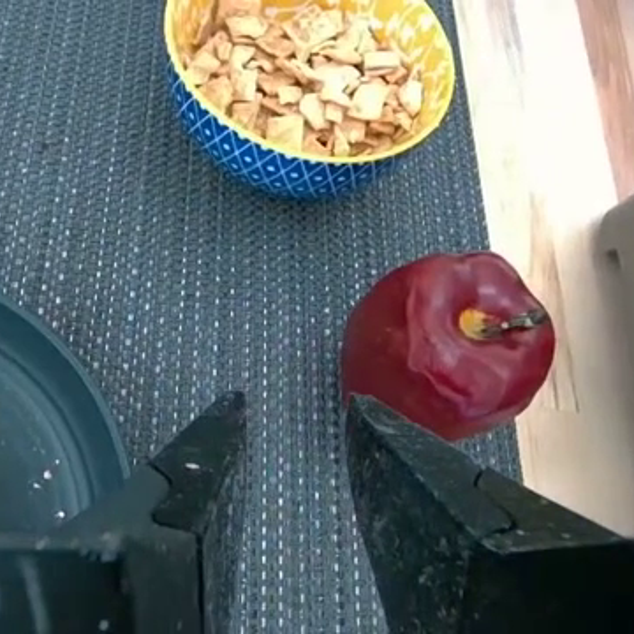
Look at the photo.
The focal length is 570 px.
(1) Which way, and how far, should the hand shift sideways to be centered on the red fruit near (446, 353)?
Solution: Best guess: 5.0 centimeters to the right.
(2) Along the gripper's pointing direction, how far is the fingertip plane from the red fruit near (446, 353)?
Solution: Approximately 6.4 centimeters.
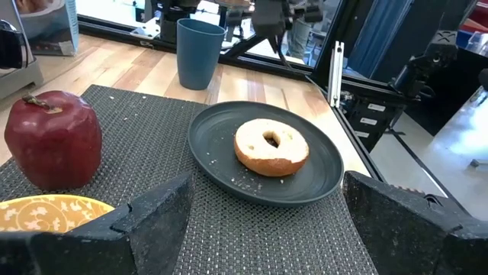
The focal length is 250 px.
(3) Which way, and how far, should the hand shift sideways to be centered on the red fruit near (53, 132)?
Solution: Best guess: 15.2 centimeters to the left.
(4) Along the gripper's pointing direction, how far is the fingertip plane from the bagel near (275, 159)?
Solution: Approximately 15.5 centimeters.
